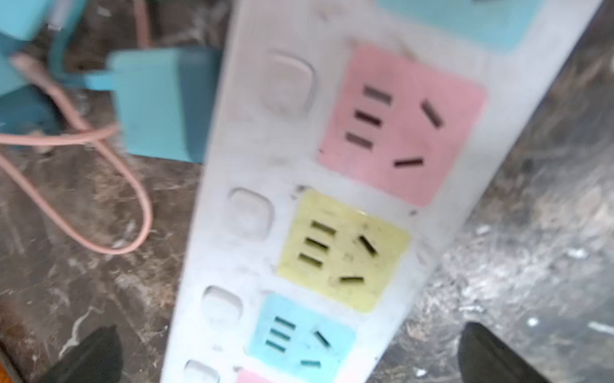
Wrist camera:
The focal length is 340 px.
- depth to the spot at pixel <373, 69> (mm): 83
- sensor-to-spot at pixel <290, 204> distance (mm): 106
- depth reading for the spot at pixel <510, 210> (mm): 121
